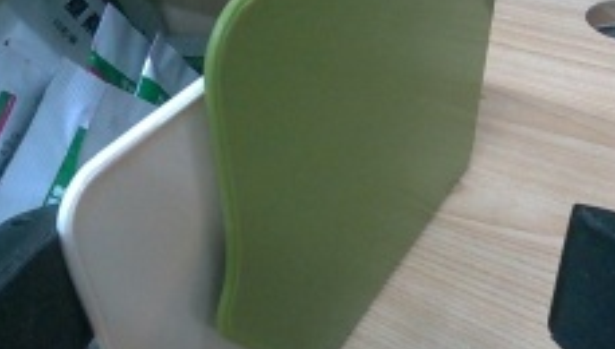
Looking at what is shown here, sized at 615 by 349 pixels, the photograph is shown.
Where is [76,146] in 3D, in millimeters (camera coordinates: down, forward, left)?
(-8, 151, 61)

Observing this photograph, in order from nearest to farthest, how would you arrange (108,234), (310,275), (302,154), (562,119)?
(108,234) → (302,154) → (310,275) → (562,119)

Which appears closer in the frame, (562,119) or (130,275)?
(130,275)

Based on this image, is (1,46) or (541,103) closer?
(1,46)

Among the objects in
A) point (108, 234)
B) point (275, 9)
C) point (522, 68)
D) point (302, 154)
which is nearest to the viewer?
point (108, 234)

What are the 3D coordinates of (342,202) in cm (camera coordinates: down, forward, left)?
(0.7, 15.0, -0.9)

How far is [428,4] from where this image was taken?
15.5cm

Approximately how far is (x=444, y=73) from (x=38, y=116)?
0.390ft

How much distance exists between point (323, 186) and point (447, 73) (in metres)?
0.07

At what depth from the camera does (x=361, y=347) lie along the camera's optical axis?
18.8cm

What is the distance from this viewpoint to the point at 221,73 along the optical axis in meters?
0.09

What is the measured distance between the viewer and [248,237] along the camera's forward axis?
0.364ft

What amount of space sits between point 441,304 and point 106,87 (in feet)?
0.42

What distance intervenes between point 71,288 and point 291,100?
0.179 feet

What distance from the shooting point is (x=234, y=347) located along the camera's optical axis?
138 mm

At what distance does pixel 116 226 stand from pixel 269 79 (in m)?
0.04

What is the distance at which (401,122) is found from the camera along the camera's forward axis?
166 mm

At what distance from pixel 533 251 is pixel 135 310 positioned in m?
0.17

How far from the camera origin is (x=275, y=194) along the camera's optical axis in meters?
0.12

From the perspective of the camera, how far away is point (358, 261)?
0.566 ft

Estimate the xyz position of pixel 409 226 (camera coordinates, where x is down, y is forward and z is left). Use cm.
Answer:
(1.8, 20.4, -3.5)

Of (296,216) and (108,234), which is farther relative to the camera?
(296,216)

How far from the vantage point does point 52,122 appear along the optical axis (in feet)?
0.50
